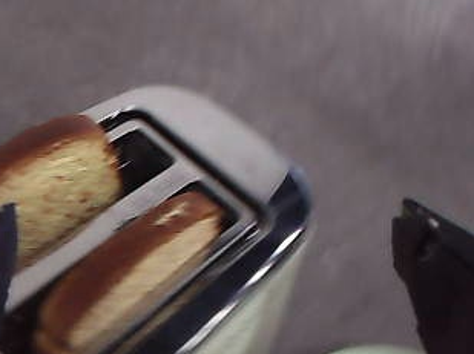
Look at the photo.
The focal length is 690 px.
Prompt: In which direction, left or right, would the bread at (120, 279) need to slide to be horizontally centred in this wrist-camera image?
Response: right

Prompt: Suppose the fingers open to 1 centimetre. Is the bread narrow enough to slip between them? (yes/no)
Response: no

